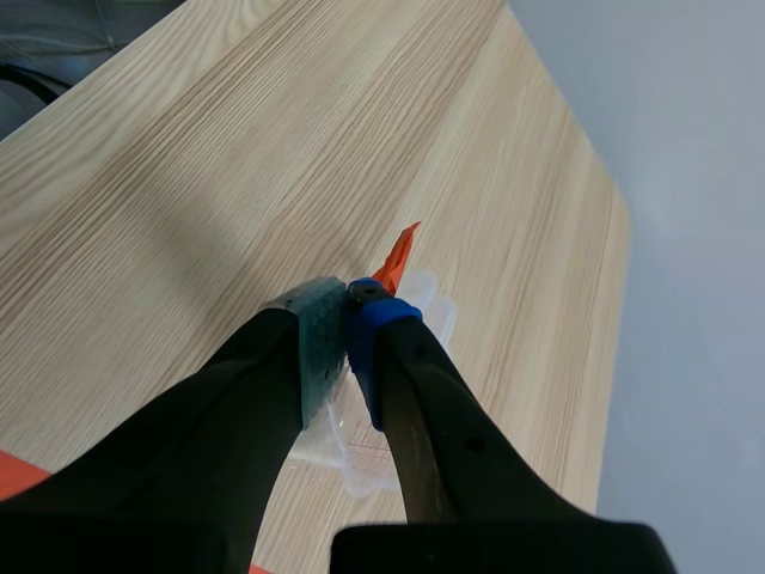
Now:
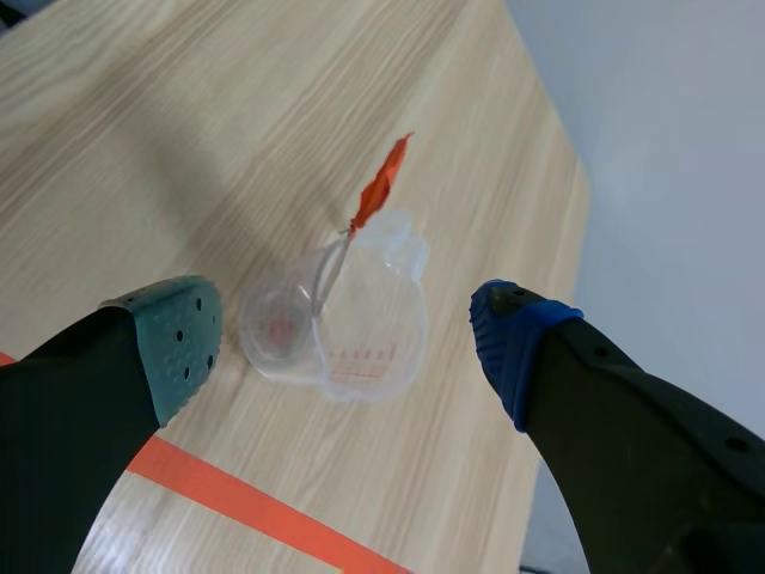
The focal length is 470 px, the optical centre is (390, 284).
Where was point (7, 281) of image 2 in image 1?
[16, 379]
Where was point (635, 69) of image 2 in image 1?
[671, 90]
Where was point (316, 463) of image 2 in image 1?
hidden
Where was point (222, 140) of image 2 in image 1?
[237, 208]
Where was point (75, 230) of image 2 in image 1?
[86, 318]
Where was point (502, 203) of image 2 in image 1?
[537, 241]
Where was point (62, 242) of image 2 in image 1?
[73, 332]
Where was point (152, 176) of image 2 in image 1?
[165, 253]
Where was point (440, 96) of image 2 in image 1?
[464, 137]
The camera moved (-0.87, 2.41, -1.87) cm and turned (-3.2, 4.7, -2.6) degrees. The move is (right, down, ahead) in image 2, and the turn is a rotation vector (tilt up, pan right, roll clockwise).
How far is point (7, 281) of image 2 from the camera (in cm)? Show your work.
Same point in image 1: (16, 379)
Lens distortion: small
With the camera's turn undone = (16, 379) rotated by (3.2, -4.7, 2.6) degrees = (-51, 339)
Shift in x = -51 - 7 = -58 px
Pixels from centre = -51 - 390 = -441 px
Depth = (focal length * move right - pixels from centre * move ahead) / shift = (470 * (-0.87) - (-441) * (-1.87)) / (-58) = (-408.9 - 824.67) / (-58) = -1233.57 / (-58) = 21.3 cm
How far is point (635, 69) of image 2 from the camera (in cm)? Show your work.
Same point in image 1: (671, 90)
Lens distortion: small
With the camera's turn undone = (671, 90) rotated by (3.2, -4.7, 2.6) degrees = (636, 80)
Shift in y = 80 - 69 = 11 px
Pixels from centre = 80 - 284 = -204 px
Depth = (focal length * move down - pixels from centre * move ahead) / shift = (470 * 2.41 - (-204) * (-1.87)) / 11 = (1132.7 - 381.48) / 11 = 751.22 / 11 = 68.3 cm
